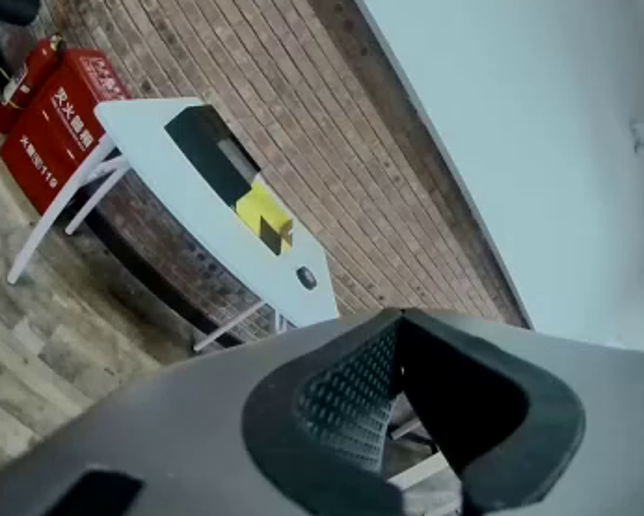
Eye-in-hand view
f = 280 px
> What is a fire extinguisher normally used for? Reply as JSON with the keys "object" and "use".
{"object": "fire extinguisher", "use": "putting out small fires"}
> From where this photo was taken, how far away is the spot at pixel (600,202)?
1.174 metres.
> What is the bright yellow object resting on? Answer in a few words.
On the white table
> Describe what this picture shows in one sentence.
A tilted view past a gripper's dark jaws shows a white table with a few items on it against a brick wall, with red fire-fighting equipment beside it.
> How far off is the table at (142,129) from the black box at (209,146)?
0.152 metres
